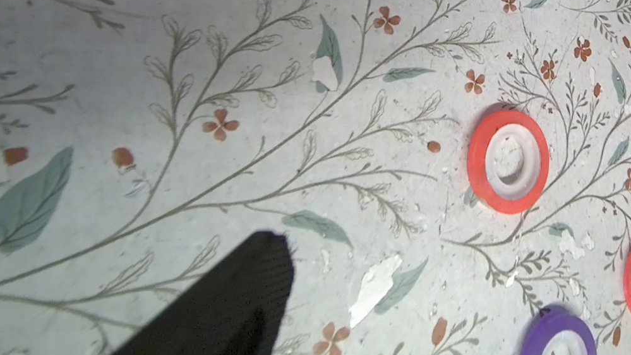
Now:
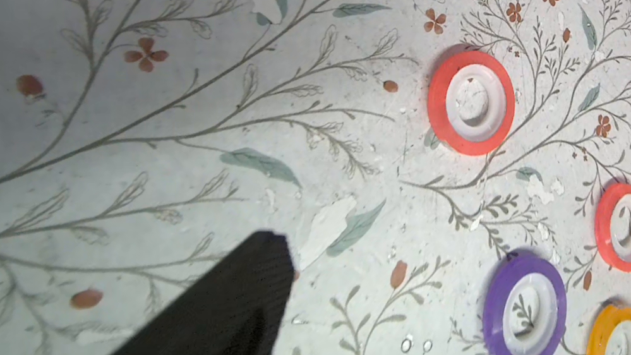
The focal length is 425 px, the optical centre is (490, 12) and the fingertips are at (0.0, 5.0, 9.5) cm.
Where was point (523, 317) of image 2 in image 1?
out of view
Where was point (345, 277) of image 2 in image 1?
[391, 334]
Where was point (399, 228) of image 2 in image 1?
[440, 285]
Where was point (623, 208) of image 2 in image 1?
out of view
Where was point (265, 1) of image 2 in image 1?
[323, 69]
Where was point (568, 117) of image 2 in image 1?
[599, 171]
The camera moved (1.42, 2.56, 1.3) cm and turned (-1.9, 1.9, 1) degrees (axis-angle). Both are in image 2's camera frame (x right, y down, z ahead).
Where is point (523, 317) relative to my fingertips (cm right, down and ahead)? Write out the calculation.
Match in image 1: out of view, so can't triangulate
Depth: about 24.3 cm
Right of the camera: about 1.9 cm
Down from the camera: about 16.4 cm
From the fingertips = (right, down, depth) - fingertips = (1.9, 16.4, 24.3) - (0.0, 5.0, 9.5) = (1.9, 11.4, 14.8) cm
Would the fingertips close on that exact spot? no
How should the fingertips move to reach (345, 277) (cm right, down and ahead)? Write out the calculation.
Match in image 1: (391, 334)
Lens distortion: small, but non-square pixels can throw off triangulation
Depth: about 19.4 cm
Right of the camera: about -6.6 cm
Down from the camera: about 11.4 cm
From the fingertips = (right, down, depth) - fingertips = (-6.6, 11.4, 19.4) - (0.0, 5.0, 9.5) = (-6.6, 6.4, 9.9) cm
Would the fingertips close on that exact spot? no
